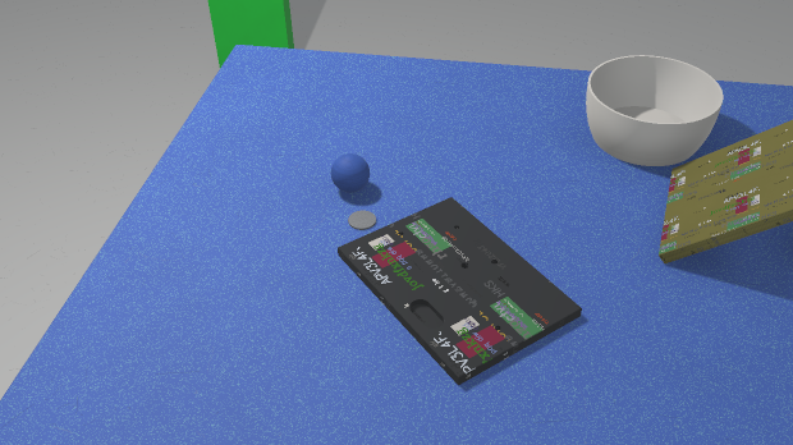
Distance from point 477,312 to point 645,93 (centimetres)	37.2 centimetres
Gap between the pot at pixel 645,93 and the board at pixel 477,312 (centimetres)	16.8 centimetres
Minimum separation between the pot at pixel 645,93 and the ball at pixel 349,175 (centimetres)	22.8 centimetres
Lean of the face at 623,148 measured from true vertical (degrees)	17 degrees
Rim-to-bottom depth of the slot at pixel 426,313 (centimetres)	0.5 centimetres
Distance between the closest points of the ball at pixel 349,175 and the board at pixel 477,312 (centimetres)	5.6 centimetres
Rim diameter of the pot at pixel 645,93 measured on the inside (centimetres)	12.5 centimetres
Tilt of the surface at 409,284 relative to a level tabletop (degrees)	0 degrees
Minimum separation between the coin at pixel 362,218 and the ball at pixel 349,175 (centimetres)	2.2 centimetres
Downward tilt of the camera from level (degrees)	40 degrees
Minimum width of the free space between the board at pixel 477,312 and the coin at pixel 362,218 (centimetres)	1.4 centimetres
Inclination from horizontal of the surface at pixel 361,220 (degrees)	1 degree
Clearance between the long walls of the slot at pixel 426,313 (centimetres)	1.7 centimetres
